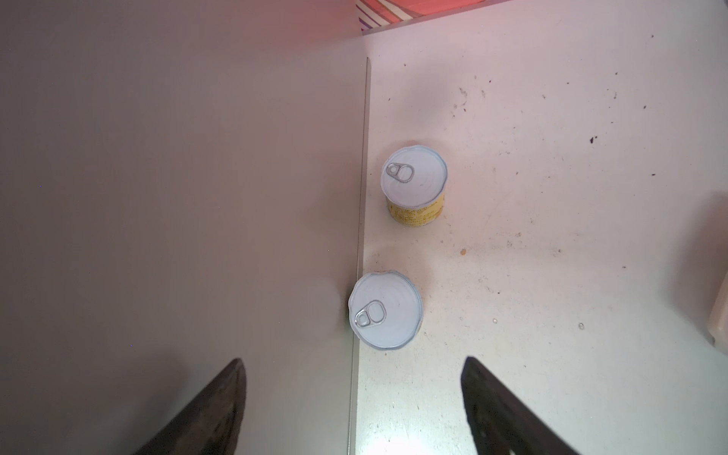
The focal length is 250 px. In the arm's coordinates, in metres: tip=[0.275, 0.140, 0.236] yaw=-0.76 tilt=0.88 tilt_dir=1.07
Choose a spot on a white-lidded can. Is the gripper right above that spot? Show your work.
White-lidded can: at (385, 300)
Spot straight below the gripper: (397, 347)
Gap right in the picture ≈ -0.008 m
Gap up in the picture ≈ 0.041 m
Picture right, in the arm's axes = (cos(yaw), sin(yaw)) = (cos(-0.76), sin(-0.76)) = (0.725, -0.689)
Picture up, in the arm's axes = (-sin(yaw), cos(yaw)) = (0.689, 0.725)
Move = gap right × picture right + gap up × picture up = -0.008 × (0.725, -0.689) + 0.041 × (0.689, 0.725) = (0.022, 0.035) m
Goal = tip + move = (0.275, 0.140) + (0.022, 0.035) = (0.297, 0.175) m
Distance to move = √(0.022² + 0.035²) = 0.041 m
Lined up (within 0.02 m)? 0.041 ≥ 0.02, so no
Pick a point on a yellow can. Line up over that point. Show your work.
Yellow can: at (415, 169)
Spot straight below the gripper: (397, 347)
Gap right in the picture ≈ 0.035 m
Gap up in the picture ≈ 0.175 m
Picture right, in the arm's axes = (cos(yaw), sin(yaw)) = (cos(-0.76), sin(-0.76)) = (0.725, -0.689)
Picture up, in the arm's axes = (-sin(yaw), cos(yaw)) = (0.689, 0.725)
Move = gap right × picture right + gap up × picture up = 0.035 × (0.725, -0.689) + 0.175 × (0.689, 0.725) = (0.146, 0.103) m
Goal = tip + move = (0.275, 0.140) + (0.146, 0.103) = (0.421, 0.243) m
Distance to move = √(0.146² + 0.103²) = 0.179 m
Lined up to begin with (within 0.02 m)? 0.179 ≥ 0.02, so no
